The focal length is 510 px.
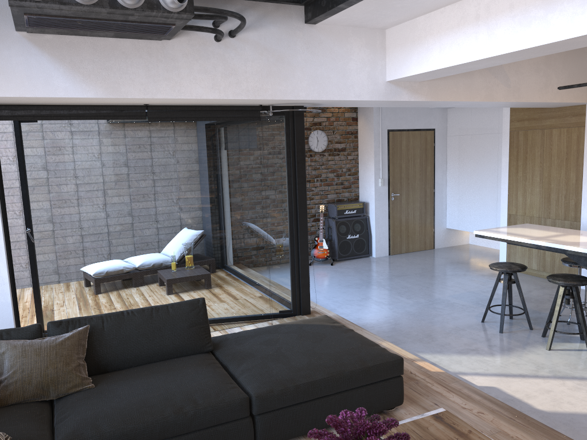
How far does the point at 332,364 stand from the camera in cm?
303

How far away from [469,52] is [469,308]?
3083 millimetres

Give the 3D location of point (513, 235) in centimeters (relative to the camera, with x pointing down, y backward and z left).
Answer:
(7, -514, -222)

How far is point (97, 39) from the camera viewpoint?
11.5 feet

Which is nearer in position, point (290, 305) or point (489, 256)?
point (290, 305)

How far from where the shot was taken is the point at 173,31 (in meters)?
3.46

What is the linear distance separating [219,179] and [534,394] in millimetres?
3175

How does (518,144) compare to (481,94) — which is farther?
(518,144)

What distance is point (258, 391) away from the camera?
2.77 m

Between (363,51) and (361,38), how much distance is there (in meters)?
0.11

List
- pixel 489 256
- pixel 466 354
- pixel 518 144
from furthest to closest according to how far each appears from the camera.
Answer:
pixel 489 256
pixel 518 144
pixel 466 354

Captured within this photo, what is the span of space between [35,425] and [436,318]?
4090mm

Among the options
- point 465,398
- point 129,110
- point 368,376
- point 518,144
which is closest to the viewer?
point 368,376

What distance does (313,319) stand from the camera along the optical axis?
3816 millimetres

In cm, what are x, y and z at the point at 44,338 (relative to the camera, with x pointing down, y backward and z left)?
(63, -289, 142)

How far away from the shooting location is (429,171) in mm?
8869

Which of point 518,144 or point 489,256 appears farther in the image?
point 489,256

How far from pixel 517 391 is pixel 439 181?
5685mm

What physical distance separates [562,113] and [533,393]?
13.3ft

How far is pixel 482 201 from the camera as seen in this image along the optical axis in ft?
27.4

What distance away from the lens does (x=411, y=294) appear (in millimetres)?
6381

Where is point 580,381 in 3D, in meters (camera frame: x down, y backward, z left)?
(1.18, -3.89, -2.20)

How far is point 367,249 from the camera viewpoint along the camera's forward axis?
8.63 m
